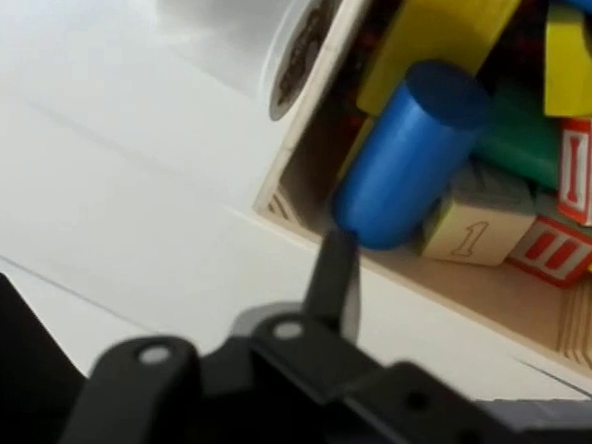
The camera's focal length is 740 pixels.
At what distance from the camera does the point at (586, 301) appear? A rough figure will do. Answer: approximately 25 cm
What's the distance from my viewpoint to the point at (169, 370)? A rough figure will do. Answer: approximately 11 cm
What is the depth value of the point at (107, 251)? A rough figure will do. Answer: approximately 24 cm
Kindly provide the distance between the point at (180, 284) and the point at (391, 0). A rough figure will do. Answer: approximately 11 cm
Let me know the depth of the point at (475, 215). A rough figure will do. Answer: approximately 23 cm
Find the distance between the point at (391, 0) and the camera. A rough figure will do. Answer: approximately 24 cm
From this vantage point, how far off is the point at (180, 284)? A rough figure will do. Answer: approximately 24 cm
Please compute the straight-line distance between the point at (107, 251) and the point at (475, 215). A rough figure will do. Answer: approximately 11 cm
